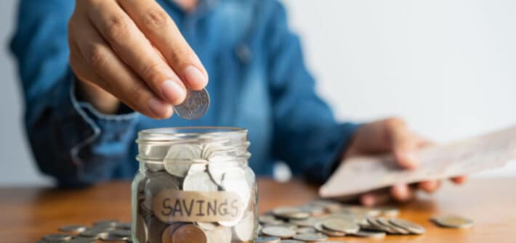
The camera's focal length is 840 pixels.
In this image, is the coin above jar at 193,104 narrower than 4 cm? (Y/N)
Y.
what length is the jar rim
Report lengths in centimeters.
6.5 cm.
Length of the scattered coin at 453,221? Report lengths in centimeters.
2.8 cm.
